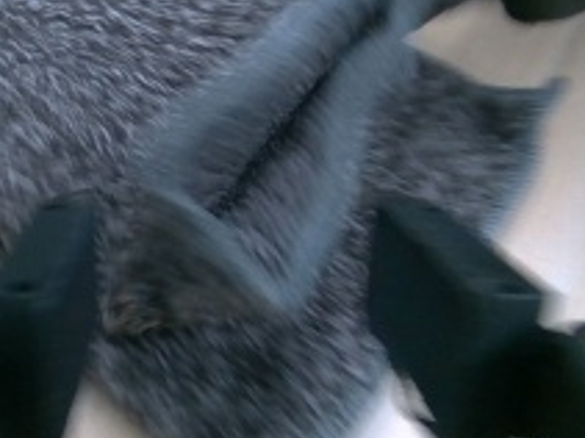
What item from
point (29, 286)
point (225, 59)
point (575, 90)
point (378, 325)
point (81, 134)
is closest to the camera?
point (29, 286)

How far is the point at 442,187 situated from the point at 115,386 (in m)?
0.109

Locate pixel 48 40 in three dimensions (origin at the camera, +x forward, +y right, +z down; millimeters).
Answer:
(163, -70, -52)

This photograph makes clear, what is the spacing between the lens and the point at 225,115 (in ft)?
0.514

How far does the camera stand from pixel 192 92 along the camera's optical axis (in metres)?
0.169

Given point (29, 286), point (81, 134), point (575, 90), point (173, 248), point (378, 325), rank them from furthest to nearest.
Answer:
point (575, 90) → point (81, 134) → point (173, 248) → point (378, 325) → point (29, 286)

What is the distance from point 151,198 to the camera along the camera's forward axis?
129 millimetres

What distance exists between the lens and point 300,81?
16.9 centimetres

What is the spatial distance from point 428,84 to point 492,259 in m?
0.126

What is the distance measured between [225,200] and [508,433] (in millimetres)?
94

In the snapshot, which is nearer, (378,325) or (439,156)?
(378,325)

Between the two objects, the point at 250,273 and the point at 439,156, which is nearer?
the point at 250,273

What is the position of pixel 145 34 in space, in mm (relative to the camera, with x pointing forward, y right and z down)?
(174, -44, -55)

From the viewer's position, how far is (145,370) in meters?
0.135

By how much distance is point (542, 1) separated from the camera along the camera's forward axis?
148 millimetres

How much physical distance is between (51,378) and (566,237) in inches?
6.50

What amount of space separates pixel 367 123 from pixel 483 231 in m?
0.045

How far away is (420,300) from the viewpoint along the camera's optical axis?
8.9 centimetres

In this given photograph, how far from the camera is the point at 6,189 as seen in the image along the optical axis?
140 millimetres

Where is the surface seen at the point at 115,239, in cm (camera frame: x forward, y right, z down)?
(13.7, -4.2, 0.5)

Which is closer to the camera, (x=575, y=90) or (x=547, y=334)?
(x=547, y=334)

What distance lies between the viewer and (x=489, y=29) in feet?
0.752

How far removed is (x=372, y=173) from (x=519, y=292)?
0.106m
